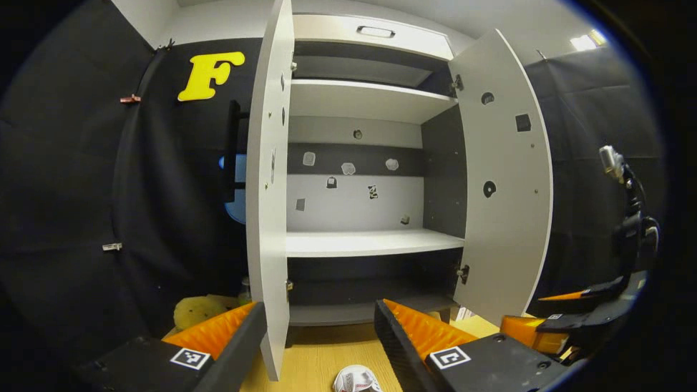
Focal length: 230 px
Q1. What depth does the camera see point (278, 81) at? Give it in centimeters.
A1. 30.0 cm.

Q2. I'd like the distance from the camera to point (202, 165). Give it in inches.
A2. 29.4 in.

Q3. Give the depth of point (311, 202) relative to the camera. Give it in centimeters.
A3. 75.6 cm.

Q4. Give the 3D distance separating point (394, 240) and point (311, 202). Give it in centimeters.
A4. 31.5 cm.

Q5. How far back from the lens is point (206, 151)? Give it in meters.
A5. 0.749 m.

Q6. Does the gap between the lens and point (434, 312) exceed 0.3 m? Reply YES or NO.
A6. YES.

